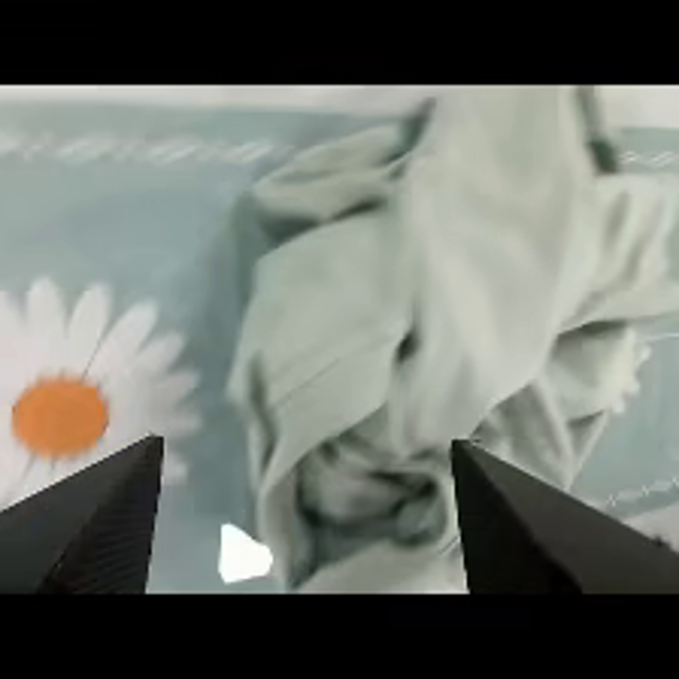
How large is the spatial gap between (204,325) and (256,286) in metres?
0.029

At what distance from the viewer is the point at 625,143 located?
1.433 feet

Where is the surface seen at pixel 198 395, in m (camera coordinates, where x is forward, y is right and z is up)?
(0.319, -0.052, -0.019)

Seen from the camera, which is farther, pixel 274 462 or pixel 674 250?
pixel 674 250

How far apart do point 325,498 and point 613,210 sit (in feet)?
0.781

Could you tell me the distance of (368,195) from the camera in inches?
13.68

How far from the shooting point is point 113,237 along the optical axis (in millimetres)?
290

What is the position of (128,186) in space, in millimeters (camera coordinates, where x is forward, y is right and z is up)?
(291, -75, 66)

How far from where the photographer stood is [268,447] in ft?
1.096

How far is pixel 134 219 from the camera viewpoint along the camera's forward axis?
29.4 centimetres

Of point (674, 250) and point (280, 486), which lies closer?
point (280, 486)

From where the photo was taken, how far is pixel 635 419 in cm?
49.3

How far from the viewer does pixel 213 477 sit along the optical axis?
329mm

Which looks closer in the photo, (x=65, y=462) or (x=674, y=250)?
(x=65, y=462)

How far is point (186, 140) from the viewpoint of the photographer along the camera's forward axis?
0.987 feet

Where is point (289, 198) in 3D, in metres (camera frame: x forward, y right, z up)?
(0.329, -0.012, 0.069)

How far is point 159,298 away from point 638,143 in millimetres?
313

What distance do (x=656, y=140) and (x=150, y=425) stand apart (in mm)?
353

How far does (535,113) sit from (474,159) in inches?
1.83

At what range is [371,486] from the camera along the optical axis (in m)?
0.362

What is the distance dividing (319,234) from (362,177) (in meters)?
0.038
